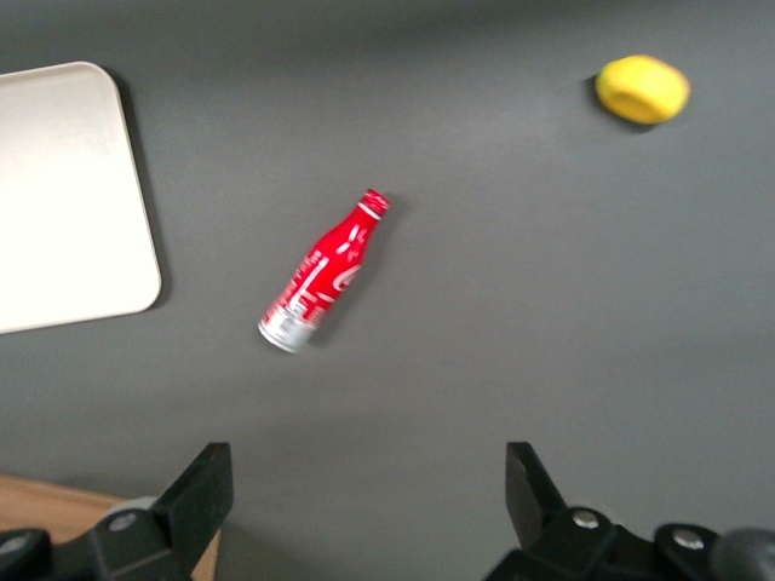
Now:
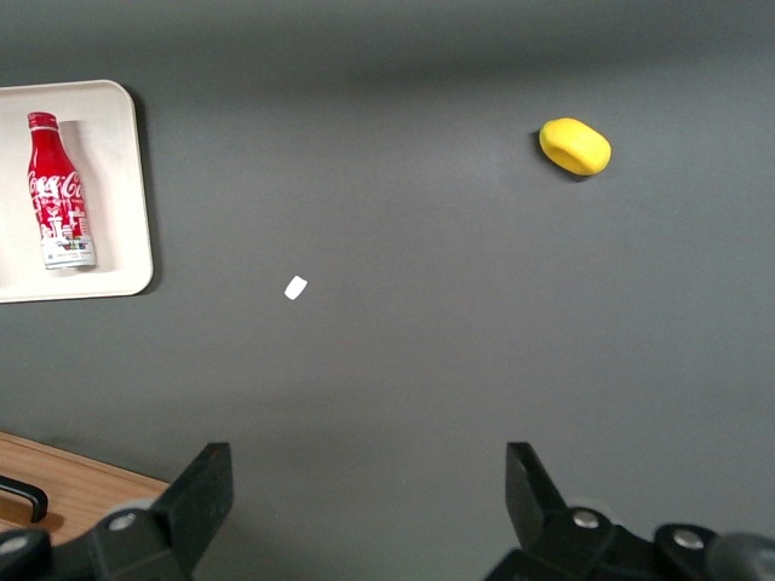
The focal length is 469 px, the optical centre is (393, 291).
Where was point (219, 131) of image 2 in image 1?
[221, 111]
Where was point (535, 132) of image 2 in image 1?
[593, 77]
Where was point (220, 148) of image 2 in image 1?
[224, 131]
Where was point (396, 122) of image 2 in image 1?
[427, 81]
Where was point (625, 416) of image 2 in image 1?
[715, 398]
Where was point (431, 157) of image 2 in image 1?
[472, 119]
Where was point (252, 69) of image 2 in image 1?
[252, 33]
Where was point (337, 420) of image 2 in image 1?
[387, 431]
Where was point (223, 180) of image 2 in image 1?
[231, 169]
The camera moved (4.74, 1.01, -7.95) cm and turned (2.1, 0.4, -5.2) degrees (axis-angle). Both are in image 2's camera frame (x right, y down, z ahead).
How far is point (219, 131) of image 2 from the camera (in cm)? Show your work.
Match in image 1: (221, 111)
Lens distortion: small
Without the rotation = (221, 111) rotated by (-2.1, -0.4, 5.2) degrees = (236, 115)
Shift in x = 236 - 219 = 17 px
Pixels from centre = 236 - 393 = -157 px
Depth = (focal length · move right - pixels from centre · move ahead) / shift = (469 · 4.74 - (-157) · (-7.95)) / 17 = (2223.06 - 1248.15) / 17 = 974.91 / 17 = 57.3 cm
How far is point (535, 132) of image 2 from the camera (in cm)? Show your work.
Match in image 1: (593, 77)
Lens distortion: small
Without the rotation = (593, 77) rotated by (-2.1, -0.4, 5.2) degrees = (604, 116)
Shift in x = 604 - 535 = 69 px
Pixels from centre = 604 - 393 = 211 px
Depth = (focal length · move right - pixels from centre · move ahead) / shift = (469 · 4.74 - 211 · (-7.95)) / 69 = (2223.06 - (-1677.45)) / 69 = 3900.51 / 69 = 56.5 cm
